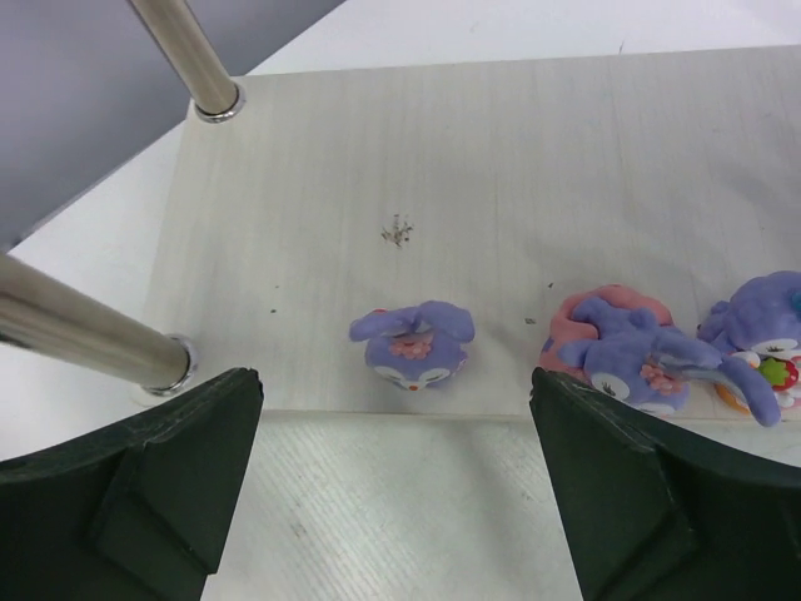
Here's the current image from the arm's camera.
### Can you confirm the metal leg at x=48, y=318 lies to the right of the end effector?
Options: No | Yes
No

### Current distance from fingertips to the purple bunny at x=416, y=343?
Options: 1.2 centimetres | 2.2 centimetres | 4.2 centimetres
2.2 centimetres

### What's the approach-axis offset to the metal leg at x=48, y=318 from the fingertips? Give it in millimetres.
13 millimetres

